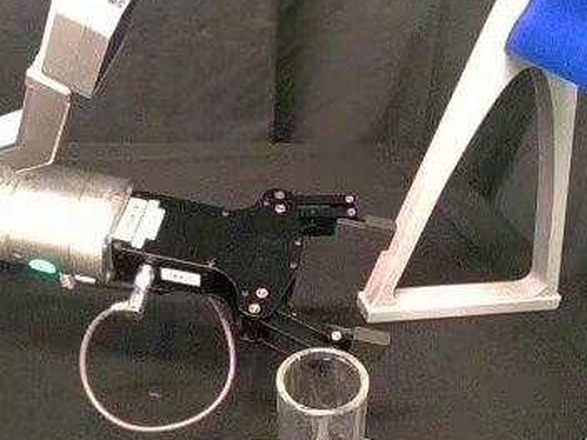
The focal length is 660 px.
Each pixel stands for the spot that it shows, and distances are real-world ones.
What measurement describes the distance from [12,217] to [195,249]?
3.69 inches

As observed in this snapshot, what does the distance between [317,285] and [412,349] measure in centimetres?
9.4

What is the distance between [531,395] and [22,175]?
35.0cm

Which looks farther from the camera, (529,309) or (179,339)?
(529,309)

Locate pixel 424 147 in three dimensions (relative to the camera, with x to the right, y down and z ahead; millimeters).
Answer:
(163, -90, 834)

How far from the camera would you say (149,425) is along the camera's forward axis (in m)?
0.380

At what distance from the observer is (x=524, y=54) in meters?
0.397

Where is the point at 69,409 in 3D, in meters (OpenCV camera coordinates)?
(-0.135, 0.114, 0.384)

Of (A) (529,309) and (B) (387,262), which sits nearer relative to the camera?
(B) (387,262)

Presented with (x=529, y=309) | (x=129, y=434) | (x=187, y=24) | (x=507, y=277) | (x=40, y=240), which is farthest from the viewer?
(x=187, y=24)

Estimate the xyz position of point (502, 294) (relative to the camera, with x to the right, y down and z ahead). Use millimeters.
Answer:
(167, 60, 530)

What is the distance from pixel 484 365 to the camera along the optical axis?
469 mm

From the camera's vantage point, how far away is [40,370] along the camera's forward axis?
1.346 feet

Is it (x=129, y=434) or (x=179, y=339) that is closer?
(x=129, y=434)

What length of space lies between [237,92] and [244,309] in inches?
19.30

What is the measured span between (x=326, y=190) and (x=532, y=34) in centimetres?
33.7

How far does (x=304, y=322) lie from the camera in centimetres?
32.9

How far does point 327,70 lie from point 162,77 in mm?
192

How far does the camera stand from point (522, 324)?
20.32 inches

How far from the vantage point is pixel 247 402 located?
405 millimetres

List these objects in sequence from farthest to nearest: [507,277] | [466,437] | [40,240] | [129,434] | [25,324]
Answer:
[507,277], [25,324], [466,437], [129,434], [40,240]

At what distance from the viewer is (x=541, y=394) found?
0.448 meters

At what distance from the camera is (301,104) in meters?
0.798
